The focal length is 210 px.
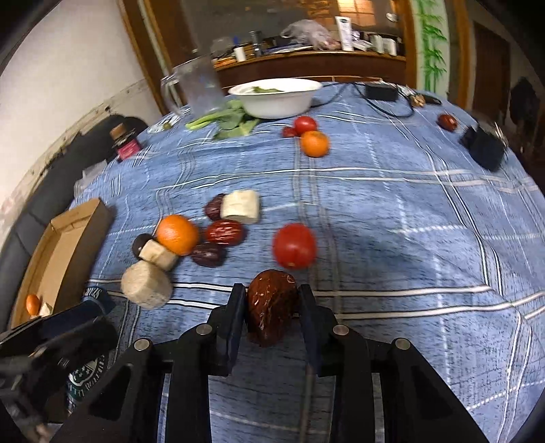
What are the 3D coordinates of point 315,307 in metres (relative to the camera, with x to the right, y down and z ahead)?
(0.023, 0.035, 0.095)

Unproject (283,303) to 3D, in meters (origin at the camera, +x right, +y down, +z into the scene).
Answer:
(0.007, 0.036, 0.106)

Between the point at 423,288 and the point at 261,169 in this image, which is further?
the point at 261,169

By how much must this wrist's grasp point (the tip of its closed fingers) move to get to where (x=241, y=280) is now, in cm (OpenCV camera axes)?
(-2.1, -0.5, 1.3)

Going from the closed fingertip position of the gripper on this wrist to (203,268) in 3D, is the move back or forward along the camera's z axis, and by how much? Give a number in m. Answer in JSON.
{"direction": "forward", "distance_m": 0.026}

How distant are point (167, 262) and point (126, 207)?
16.1 cm

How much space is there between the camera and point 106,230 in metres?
0.220

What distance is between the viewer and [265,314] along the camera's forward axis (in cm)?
10.0

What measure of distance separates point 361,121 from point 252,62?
29.12 inches

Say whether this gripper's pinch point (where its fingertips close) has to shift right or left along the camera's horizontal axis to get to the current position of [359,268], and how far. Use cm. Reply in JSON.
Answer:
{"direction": "right", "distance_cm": 5.8}

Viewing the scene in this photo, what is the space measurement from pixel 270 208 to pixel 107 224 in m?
0.226

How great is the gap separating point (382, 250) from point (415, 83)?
2.863 feet

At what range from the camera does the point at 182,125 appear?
0.413m

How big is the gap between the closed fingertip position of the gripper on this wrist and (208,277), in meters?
0.050

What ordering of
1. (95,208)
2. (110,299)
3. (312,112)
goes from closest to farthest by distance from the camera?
(110,299)
(95,208)
(312,112)

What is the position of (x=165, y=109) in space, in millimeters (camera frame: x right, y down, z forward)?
(-728, -880, 1141)

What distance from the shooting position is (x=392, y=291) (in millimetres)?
112

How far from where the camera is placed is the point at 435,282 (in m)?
0.104

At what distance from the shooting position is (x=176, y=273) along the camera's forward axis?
157 mm

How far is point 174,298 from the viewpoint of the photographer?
14.3 centimetres

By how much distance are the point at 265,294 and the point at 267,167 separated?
0.512ft

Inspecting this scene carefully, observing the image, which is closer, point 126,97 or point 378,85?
point 378,85

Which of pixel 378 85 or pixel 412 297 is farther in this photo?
pixel 378 85

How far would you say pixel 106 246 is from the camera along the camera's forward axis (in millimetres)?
204

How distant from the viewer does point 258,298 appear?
0.105 metres

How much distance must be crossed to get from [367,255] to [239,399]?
0.401ft

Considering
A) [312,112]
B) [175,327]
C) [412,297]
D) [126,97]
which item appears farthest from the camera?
[126,97]
